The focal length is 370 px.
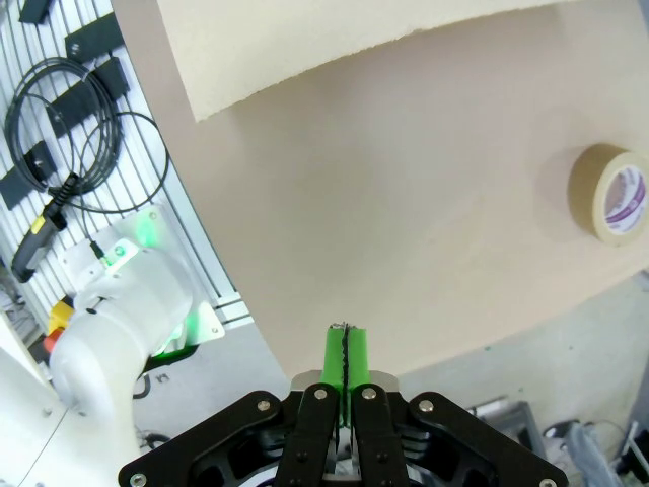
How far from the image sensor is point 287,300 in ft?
1.310

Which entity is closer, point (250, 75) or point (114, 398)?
point (250, 75)

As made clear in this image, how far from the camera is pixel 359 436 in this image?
0.084 m

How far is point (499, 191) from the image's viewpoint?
353mm

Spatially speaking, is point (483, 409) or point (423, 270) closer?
point (423, 270)

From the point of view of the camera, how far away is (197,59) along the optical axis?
18.6 cm

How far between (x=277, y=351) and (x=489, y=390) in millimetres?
1571

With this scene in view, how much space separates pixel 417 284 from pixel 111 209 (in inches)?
18.10

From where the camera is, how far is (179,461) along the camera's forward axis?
75 millimetres

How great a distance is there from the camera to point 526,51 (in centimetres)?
29.5

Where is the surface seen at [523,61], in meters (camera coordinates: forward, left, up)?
(0.299, -0.202, 0.194)

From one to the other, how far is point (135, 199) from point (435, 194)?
0.423 metres

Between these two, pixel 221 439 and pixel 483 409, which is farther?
pixel 483 409

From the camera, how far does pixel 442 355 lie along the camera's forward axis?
43.3 centimetres

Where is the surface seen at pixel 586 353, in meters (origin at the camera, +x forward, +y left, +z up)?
(1.562, -1.402, -0.545)

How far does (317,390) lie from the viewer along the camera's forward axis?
0.104m

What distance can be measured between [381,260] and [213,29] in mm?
274

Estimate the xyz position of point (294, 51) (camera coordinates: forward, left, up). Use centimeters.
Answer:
(18.4, 1.7, 11.2)

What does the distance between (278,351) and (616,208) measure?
427 millimetres

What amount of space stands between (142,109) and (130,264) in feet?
0.726

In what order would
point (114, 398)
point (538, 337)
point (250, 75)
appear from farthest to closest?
1. point (538, 337)
2. point (114, 398)
3. point (250, 75)

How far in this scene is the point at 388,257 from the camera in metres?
0.381

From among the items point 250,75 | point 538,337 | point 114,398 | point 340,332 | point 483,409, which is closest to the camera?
point 340,332
